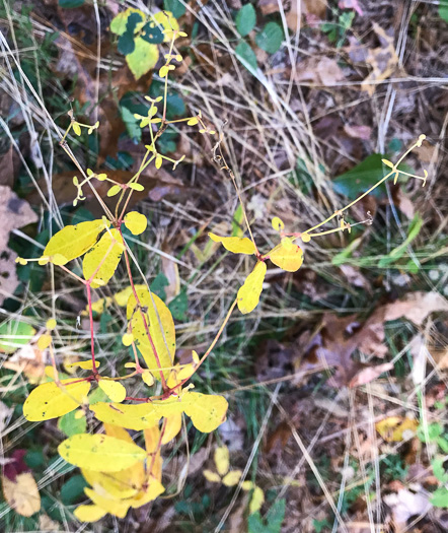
Query: Before I do anything, I need to know how wide the green broad leaf located at (362,178) is.
A. 26 mm B. 12 mm C. 55 mm D. 119 mm
Result: A.
Query: Tell me the distance from the camera to the green broad leaf located at (362,178).
A. 442 mm B. 68 mm C. 237 mm D. 127 mm
Result: A.
Query: Can you estimate how wide the yellow leaf located at (155,329) actually is?
A. 97 mm B. 11 mm C. 47 mm D. 23 mm
Result: D.
Query: Determine the distance from the yellow leaf located at (155,329) to the green broad leaf located at (362,178).
A. 132 mm B. 188 mm
Result: B.
